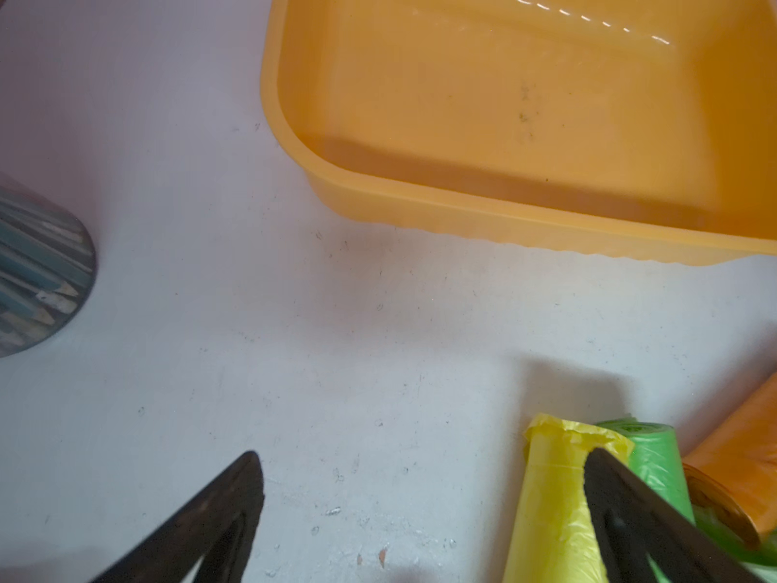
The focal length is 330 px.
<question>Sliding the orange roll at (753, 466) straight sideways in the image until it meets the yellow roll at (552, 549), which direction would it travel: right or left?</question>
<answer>left</answer>
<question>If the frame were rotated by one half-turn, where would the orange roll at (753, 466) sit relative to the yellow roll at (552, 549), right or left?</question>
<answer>left</answer>
